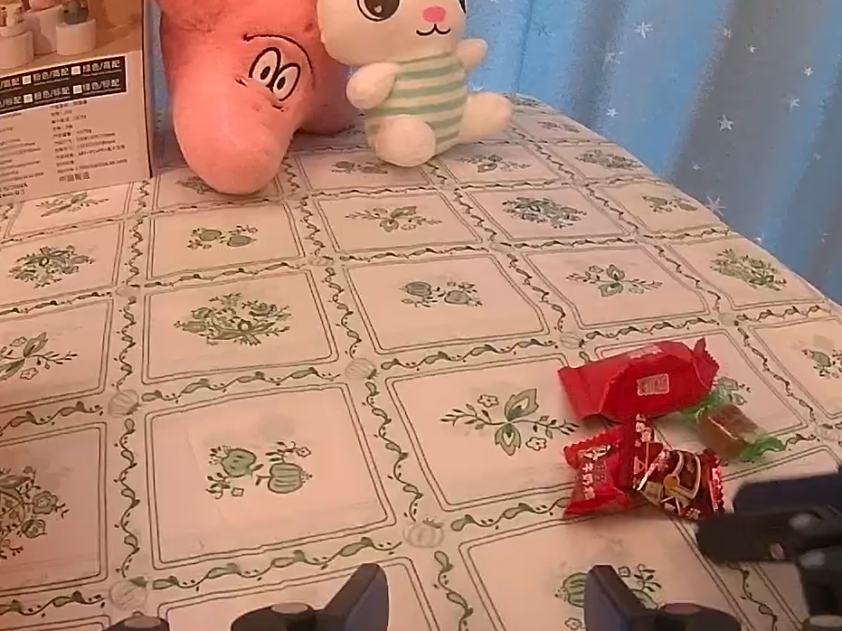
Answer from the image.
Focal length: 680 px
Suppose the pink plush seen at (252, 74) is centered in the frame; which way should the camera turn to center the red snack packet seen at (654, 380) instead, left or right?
right

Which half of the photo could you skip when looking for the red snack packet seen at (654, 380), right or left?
left

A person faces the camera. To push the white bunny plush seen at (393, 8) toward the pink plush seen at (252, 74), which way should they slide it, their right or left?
right

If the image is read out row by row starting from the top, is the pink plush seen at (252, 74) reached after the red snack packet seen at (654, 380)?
no

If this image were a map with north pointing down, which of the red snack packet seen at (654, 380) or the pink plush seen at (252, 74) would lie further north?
the red snack packet

